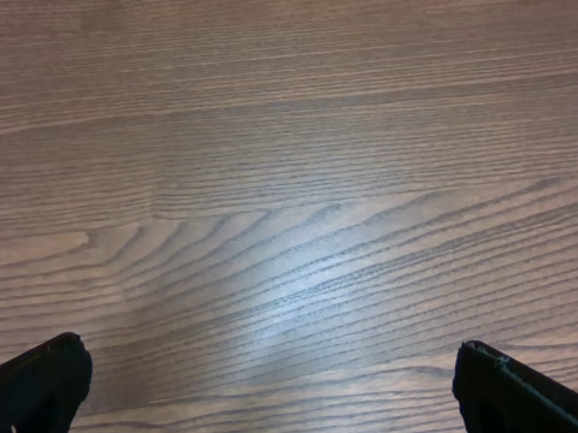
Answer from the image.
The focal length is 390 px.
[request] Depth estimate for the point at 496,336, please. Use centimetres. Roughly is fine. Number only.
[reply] 29
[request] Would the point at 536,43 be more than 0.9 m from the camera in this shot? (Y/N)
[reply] N.
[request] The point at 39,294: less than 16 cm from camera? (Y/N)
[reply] N.
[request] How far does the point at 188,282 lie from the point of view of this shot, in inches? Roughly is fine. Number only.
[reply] 11
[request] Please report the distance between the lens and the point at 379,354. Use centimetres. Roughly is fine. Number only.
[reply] 28
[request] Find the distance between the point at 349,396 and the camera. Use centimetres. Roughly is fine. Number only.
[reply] 27
